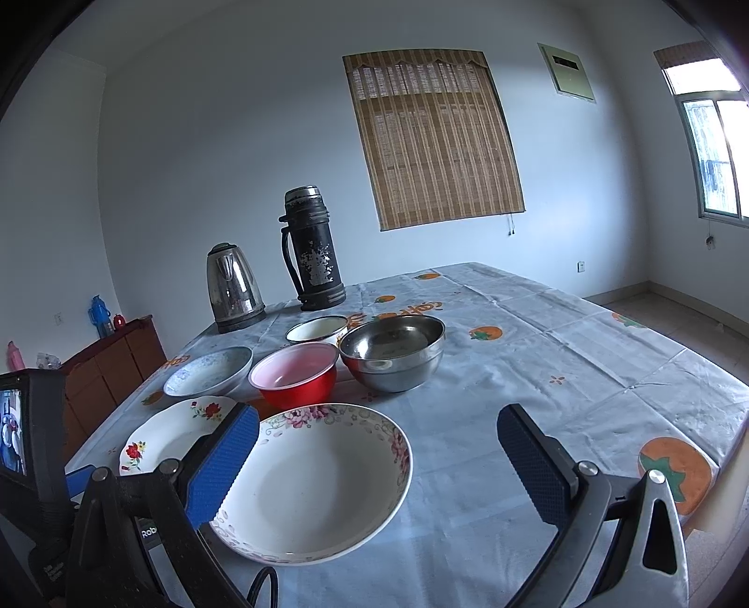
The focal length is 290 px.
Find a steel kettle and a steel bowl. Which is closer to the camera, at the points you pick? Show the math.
Steel kettle: at (238, 305), depth ≈ 74.8 cm
Steel bowl: at (393, 368), depth ≈ 28.7 cm
Compare the depths: 28.7 < 74.8
Closer: steel bowl
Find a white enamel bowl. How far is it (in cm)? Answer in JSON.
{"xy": [323, 478], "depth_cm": 21.7}
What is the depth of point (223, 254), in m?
0.701
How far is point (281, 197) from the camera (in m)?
1.840
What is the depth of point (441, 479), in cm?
19.9
